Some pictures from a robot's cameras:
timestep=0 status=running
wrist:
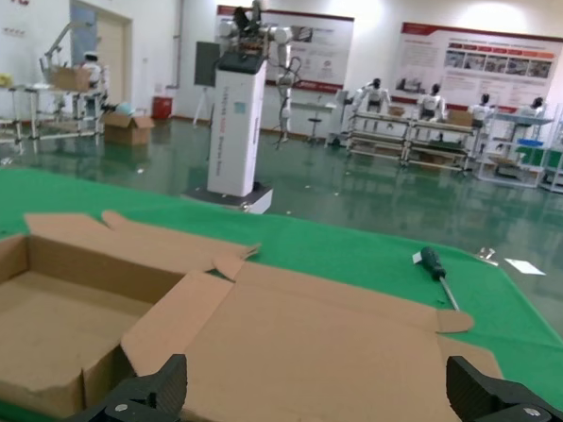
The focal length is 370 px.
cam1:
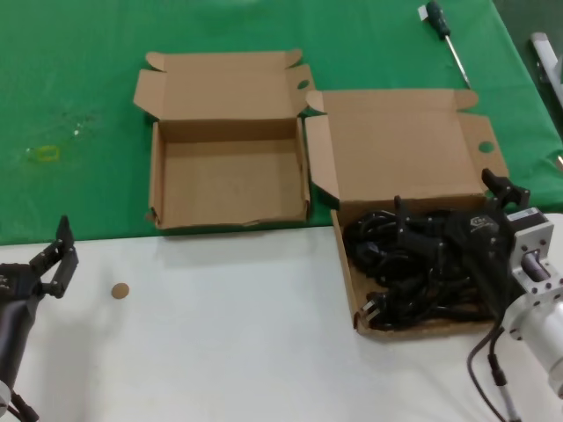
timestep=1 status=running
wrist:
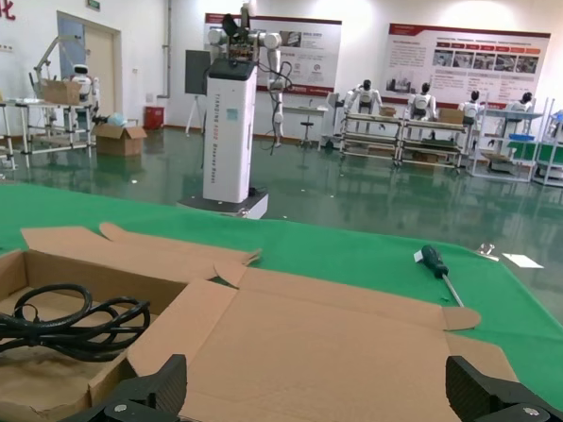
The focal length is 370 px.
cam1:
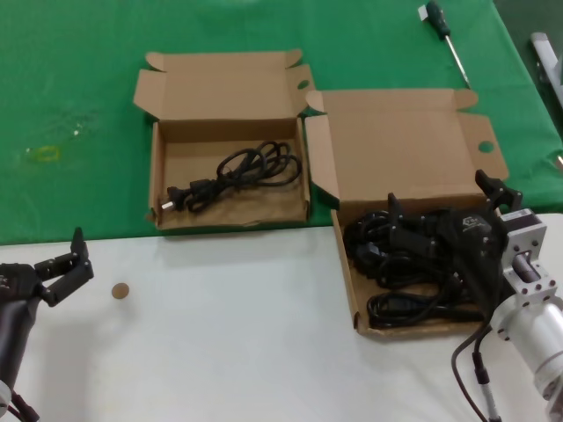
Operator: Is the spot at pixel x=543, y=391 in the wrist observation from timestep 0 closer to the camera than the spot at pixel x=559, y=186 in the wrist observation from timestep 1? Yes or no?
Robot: yes
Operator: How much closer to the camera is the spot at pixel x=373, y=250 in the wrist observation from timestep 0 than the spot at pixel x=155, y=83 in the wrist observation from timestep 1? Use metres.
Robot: 6.29
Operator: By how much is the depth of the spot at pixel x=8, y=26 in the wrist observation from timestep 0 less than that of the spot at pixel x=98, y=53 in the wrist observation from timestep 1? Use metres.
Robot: 1.32
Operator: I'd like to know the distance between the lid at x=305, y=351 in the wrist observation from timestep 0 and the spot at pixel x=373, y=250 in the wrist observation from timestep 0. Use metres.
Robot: 0.40
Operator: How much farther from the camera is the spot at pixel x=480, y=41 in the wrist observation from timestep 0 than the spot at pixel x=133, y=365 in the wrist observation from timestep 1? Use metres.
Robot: 5.52
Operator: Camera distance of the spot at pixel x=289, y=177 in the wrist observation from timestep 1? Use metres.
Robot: 4.52
